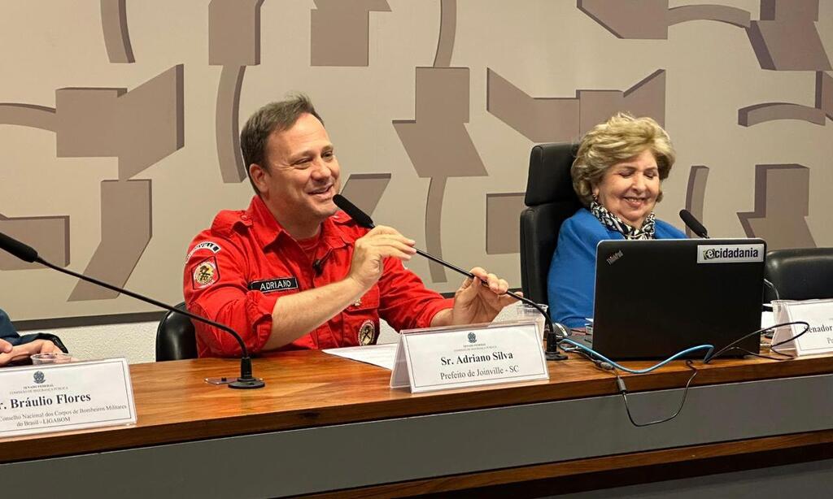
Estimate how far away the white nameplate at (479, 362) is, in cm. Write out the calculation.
Edge pixels: (394, 363), (544, 352)
Physical size across the view ~ 25.1 cm
Size in pixels = sqrt((544 - 394)**2 + (363 - 352)**2) = 150 px
Focal length ~ 2140 px
Depth = focal length * physical size / size in pixels = 2140 * 25.1 / 150 = 358.1 cm
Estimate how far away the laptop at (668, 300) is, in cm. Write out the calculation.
Edge pixels: (594, 299), (763, 299)
Physical size across the view ~ 29.6 cm
Size in pixels = 763 - 594 = 169 px
Depth = focal length * physical size / size in pixels = 2140 * 29.6 / 169 = 374.8 cm
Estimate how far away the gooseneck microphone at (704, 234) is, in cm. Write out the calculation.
Edge pixels: (679, 210), (778, 298)
Physical size across the view ~ 26.3 cm
Size in pixels = sqrt((778 - 679)**2 + (298 - 210)**2) = 132 px
Depth = focal length * physical size / size in pixels = 2140 * 26.3 / 132 = 426.4 cm
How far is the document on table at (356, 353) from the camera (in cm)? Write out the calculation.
Edge pixels: (323, 351), (396, 351)
Physical size across the view ~ 13.5 cm
Size in pixels = 396 - 323 = 73 px
Depth = focal length * physical size / size in pixels = 2140 * 13.5 / 73 = 395.8 cm
